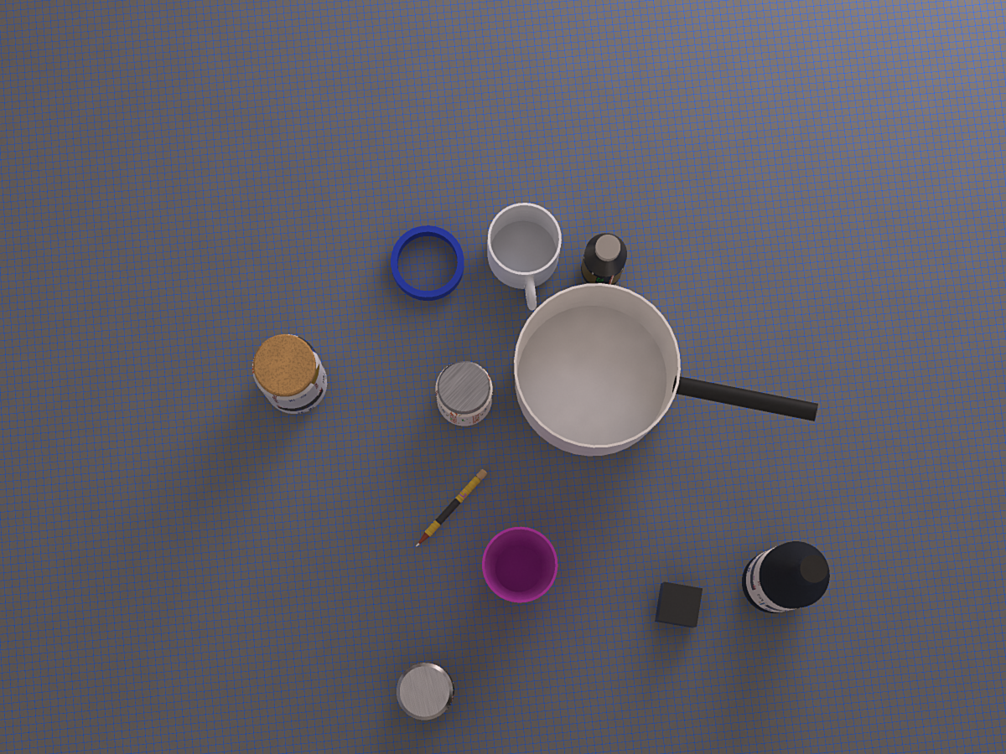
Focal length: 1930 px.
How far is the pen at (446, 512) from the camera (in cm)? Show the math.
Physical size ≈ 12.5 cm
Edges: (416, 546), (484, 471)
Size in the image = √((484 - 416)² + (546 - 471)²) = 101 px
Distance from the camera = focal length × physical size / size in the image = 1930 × 12.5 / 101 = 238.9 cm
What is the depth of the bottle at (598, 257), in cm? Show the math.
Physical size ≈ 5.0 cm
Edges: (583, 254), (623, 264)
Size in the image = √((623 - 583)² + (264 - 254)²) = 41 px
Distance from the camera = focal length × physical size / size in the image = 1930 × 5.0 / 41 = 235.4 cm
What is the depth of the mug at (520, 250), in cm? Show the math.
Physical size ≈ 10.5 cm
Edges: (504, 283), (542, 207)
Size in the image = √((542 - 504)² + (283 - 207)²) = 85 px
Distance from the camera = focal length × physical size / size in the image = 1930 × 10.5 / 85 = 238.4 cm
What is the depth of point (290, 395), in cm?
227.7
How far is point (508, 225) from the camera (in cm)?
244.6
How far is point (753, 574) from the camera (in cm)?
228.5
